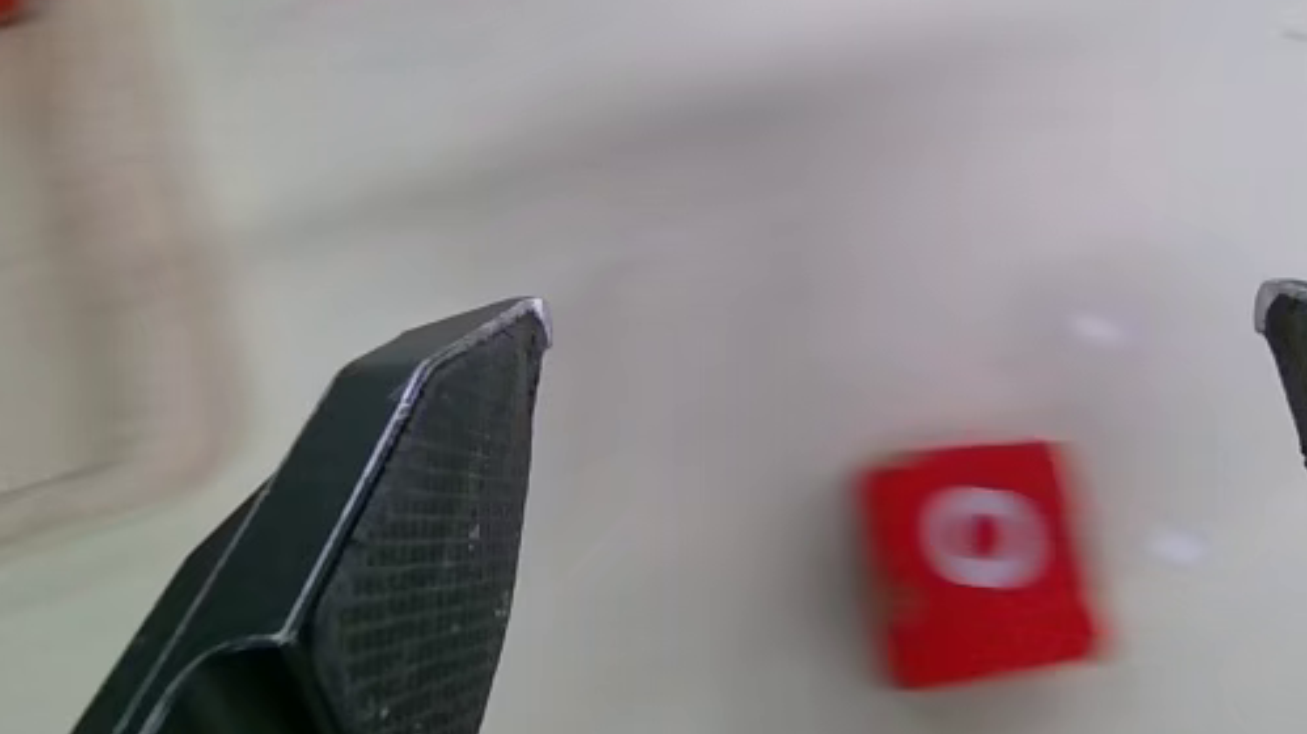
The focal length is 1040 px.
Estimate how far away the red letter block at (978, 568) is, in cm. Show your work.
Actual size: about 2.8 cm
Edges: (955, 448), (998, 672)
Size in pixels = sqrt((998 - 955)^2 + (672 - 448)^2) = 228 px
Depth = focal length * actual size / size in pixels = 1040 * 2.8 / 228 = 12.8 cm
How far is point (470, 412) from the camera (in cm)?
8.0
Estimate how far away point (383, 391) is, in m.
0.072
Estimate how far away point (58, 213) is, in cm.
13.0
